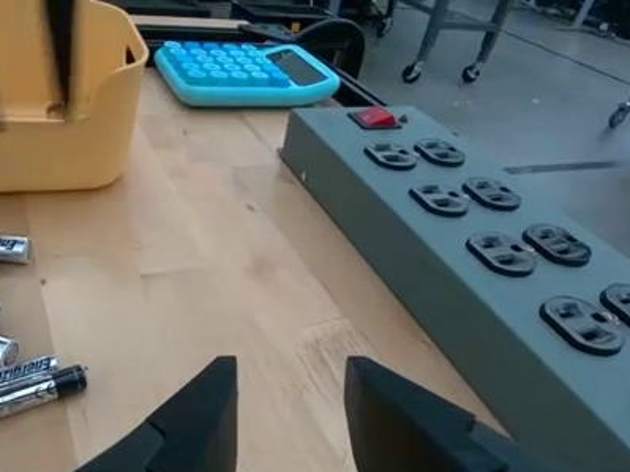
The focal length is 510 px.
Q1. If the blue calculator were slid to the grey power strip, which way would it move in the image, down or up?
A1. Down

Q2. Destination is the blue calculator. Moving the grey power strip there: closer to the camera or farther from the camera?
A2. Farther

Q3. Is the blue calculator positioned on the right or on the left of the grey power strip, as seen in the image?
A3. Left

